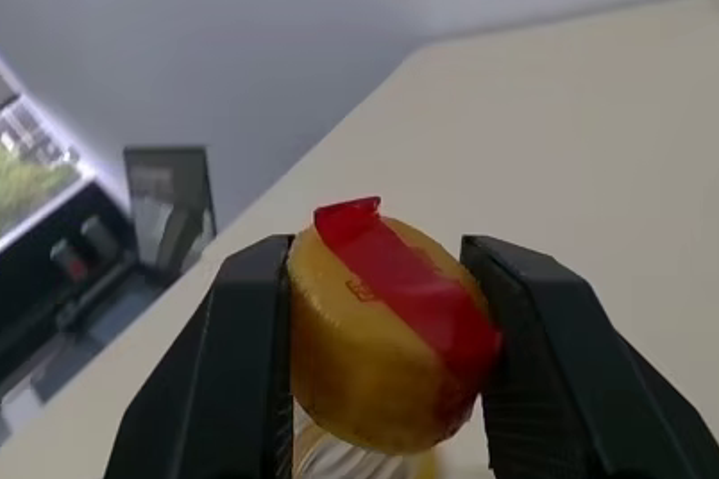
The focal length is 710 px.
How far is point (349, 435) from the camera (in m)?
0.080
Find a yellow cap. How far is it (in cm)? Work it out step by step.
Location: (381, 331)
Edge pixels: (289, 266), (472, 406)
Apparent span = √((472 − 289)² + (406 − 266)²) = 230 px
Actual span ≈ 2.7 cm
Depth = focal length × actual span / apparent span = 710 × 2.7 / 230 = 8.3 cm
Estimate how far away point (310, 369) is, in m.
0.081
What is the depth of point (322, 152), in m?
0.775
